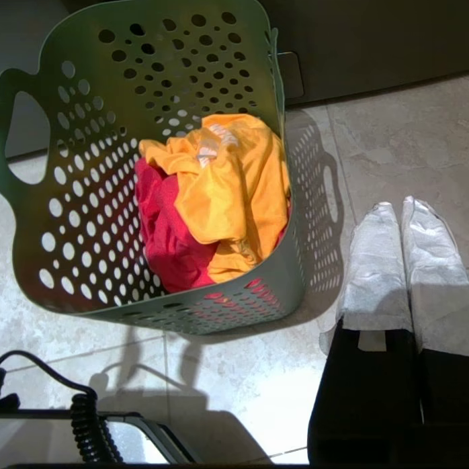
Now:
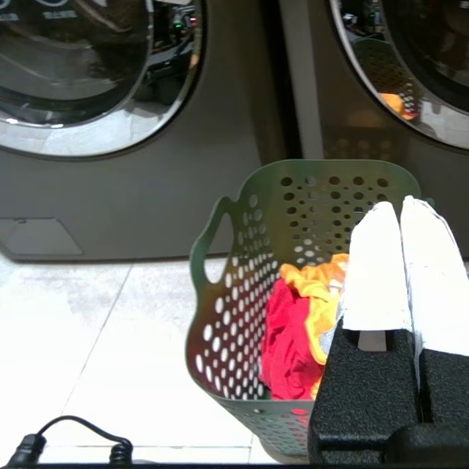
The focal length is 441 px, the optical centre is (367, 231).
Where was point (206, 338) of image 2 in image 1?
[49, 248]
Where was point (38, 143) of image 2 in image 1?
out of view
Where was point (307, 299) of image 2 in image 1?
[174, 176]
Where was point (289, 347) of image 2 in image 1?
[168, 232]
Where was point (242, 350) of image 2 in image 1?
[114, 248]
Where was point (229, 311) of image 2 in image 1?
[76, 210]
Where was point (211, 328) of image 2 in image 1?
[53, 236]
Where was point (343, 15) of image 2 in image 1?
out of view
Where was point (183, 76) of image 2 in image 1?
out of view
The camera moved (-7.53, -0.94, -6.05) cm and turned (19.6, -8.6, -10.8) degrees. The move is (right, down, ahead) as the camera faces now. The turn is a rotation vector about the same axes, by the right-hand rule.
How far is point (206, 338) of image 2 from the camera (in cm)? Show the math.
Same point in image 1: (49, 248)
Lens distortion: too large to triangulate
Estimated depth ~ 52.7 cm
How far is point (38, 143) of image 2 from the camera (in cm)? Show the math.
Same point in image 1: out of view, so can't triangulate
Estimated depth ~ 70.4 cm
